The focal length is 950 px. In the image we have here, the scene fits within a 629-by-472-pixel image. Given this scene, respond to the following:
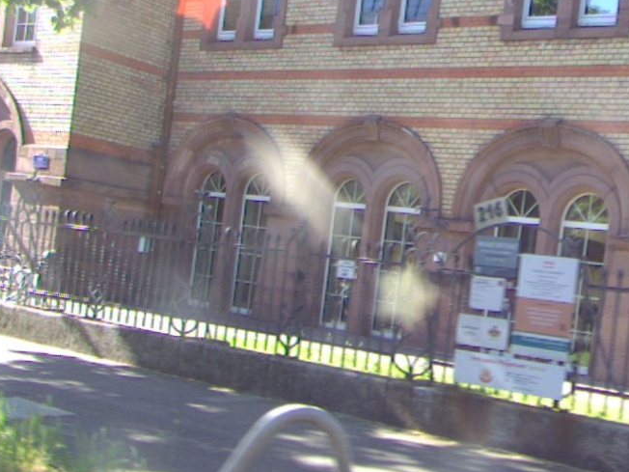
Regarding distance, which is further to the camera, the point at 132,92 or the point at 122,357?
the point at 132,92

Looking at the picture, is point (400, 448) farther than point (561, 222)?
No

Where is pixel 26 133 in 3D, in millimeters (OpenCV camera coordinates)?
(-5180, -1784, 19411)

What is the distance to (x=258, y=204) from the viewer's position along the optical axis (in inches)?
731

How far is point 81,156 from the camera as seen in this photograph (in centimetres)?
1863

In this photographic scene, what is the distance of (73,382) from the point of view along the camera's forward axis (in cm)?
899

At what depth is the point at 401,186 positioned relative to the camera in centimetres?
1621

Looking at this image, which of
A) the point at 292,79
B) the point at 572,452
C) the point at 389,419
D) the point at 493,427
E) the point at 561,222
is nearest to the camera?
the point at 572,452

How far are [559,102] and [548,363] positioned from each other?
776cm

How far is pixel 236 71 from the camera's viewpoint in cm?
1872

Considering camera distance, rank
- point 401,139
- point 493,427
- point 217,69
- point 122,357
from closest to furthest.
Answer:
point 493,427 < point 122,357 < point 401,139 < point 217,69

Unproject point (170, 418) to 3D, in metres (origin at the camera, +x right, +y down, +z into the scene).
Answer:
(-1.07, 1.34, 7.56)

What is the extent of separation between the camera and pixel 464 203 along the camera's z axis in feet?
48.9

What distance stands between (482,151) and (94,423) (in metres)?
8.95

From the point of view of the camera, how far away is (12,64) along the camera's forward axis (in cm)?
1992

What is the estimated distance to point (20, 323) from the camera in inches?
455

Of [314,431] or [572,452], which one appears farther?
[314,431]

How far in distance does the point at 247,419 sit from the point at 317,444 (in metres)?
0.97

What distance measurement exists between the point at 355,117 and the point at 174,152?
15.1 feet

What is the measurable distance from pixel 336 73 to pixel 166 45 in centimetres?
431

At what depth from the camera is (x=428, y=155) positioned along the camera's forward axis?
607 inches

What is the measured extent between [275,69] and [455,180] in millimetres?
4599

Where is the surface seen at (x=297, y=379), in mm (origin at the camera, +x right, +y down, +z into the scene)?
(-133, 1239, 8642)
